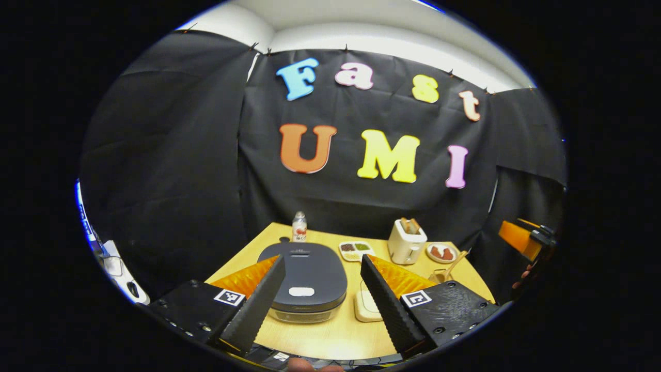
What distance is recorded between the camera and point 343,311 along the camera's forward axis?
0.346 meters

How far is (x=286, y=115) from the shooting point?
2.733 feet

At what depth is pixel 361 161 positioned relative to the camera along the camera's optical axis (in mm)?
852

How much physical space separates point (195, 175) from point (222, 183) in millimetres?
186

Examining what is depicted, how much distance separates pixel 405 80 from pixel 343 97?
16.34 inches

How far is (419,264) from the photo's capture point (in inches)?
22.38

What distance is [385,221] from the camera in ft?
2.878

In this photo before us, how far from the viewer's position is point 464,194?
77.0 centimetres

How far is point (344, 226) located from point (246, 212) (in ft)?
2.076

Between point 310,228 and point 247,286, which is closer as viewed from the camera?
point 247,286

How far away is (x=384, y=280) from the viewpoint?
0.093 metres

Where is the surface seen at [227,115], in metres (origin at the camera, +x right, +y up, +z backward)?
(-0.571, 0.459, -0.714)

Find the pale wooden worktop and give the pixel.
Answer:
[330,336]

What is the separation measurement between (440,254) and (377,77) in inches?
44.59

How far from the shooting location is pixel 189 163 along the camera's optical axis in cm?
58.3

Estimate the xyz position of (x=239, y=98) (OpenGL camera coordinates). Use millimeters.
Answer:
(-533, 604, -742)

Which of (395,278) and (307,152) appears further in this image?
(307,152)

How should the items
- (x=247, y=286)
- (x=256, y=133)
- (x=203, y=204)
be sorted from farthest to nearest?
(x=256, y=133), (x=203, y=204), (x=247, y=286)
